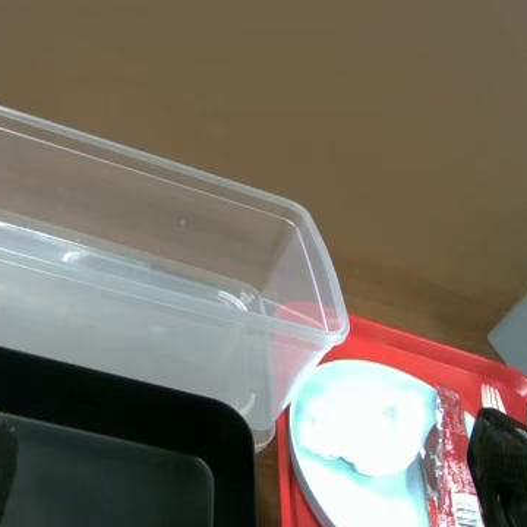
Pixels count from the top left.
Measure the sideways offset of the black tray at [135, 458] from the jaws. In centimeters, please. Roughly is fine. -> 6 left
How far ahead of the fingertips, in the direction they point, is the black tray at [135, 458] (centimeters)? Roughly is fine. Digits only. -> 12
